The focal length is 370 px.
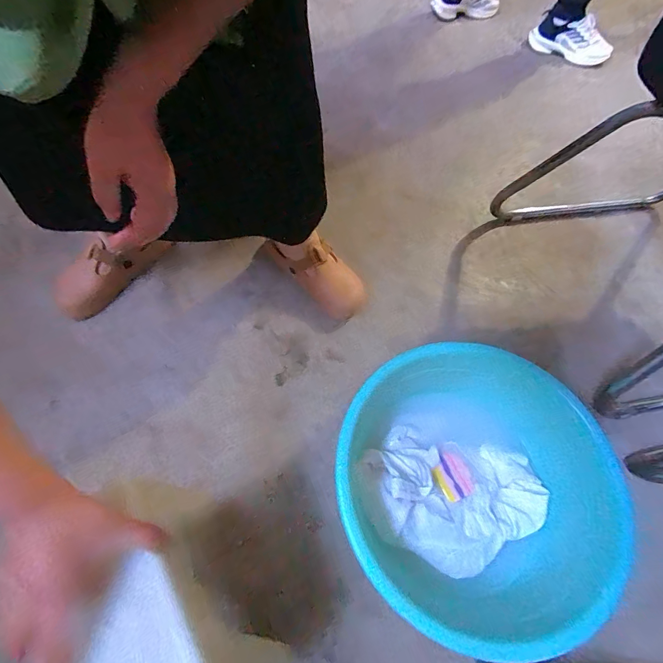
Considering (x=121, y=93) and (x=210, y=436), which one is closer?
(x=121, y=93)

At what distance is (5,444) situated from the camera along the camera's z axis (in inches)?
11.41

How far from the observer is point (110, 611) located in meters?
0.321

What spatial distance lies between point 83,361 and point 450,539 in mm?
670

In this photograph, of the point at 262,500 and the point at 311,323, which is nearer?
the point at 262,500

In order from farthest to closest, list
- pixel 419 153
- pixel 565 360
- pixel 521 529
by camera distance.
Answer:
pixel 419 153 → pixel 565 360 → pixel 521 529

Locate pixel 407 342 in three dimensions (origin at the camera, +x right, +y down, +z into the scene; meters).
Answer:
(0.152, 0.021, 0.732)

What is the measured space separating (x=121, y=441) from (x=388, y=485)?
1.375 ft

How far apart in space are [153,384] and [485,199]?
84.4 cm

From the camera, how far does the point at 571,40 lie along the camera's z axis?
1.160 meters

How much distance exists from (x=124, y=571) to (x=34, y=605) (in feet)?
0.213

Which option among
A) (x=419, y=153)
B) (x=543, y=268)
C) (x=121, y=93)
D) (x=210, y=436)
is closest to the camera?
(x=121, y=93)

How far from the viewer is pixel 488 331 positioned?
732 millimetres

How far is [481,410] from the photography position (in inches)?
23.27

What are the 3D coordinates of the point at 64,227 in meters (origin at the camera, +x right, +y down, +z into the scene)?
(-0.382, -0.149, 0.528)

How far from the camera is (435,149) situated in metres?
1.026

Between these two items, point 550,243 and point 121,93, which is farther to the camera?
point 550,243

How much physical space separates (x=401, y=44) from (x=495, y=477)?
4.404 ft

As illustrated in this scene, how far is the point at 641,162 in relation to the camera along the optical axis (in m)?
0.916

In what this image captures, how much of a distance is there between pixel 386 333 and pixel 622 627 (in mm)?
565

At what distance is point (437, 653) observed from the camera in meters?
0.484

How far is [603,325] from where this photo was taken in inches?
30.68

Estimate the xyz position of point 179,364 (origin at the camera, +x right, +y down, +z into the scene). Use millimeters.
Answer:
(-284, 62, 688)
